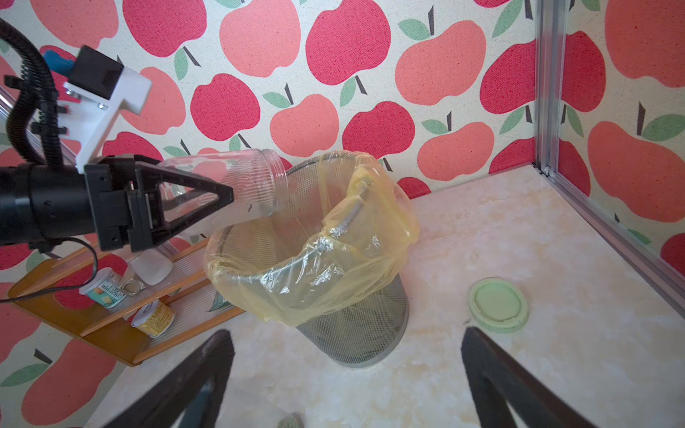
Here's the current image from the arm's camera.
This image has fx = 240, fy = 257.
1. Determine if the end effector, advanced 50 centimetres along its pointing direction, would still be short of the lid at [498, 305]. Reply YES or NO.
NO
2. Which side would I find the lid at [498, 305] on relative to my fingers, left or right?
The lid at [498, 305] is positioned to the gripper's right.
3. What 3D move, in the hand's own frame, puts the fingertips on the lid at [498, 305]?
In the end effector's own frame, reaching the lid at [498, 305] takes a move of 24.2 centimetres right, 21.2 centimetres down and 21.4 centimetres forward.
